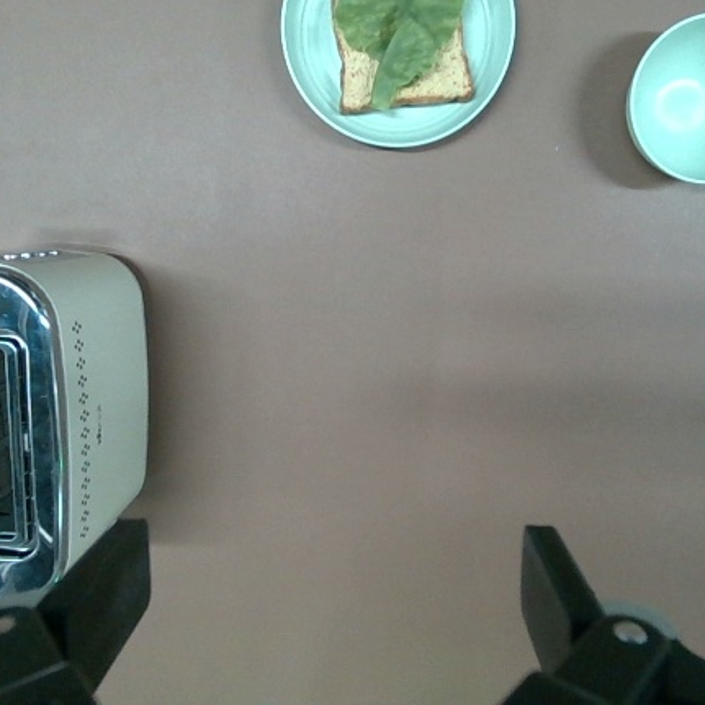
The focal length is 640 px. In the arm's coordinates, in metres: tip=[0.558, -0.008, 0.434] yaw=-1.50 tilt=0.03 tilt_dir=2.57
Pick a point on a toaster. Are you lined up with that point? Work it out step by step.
Toaster: pixel (4, 411)
Spot straight below the gripper: (374, 333)
Offset right in the image ≈ -0.268 m
Offset up in the image ≈ -0.032 m
Image right, in the arm's axes = (cos(yaw), sin(yaw)) = (cos(-1.50), sin(-1.50)) = (0.071, -0.997)
Image up, in the arm's axes = (-sin(yaw), cos(yaw)) = (0.997, 0.071)
Move = offset right × image right + offset up × image up = -0.268 × (0.071, -0.997) + (-0.032) × (0.997, 0.071) = (-0.051, 0.265) m
Target = tip + move = (0.558, -0.008) + (-0.051, 0.265) = (0.507, 0.257) m
Length of the move = √((-0.051)² + 0.265²) = 0.270 m
Lined up (within 0.02 m)? 0.270 ≥ 0.02, so no
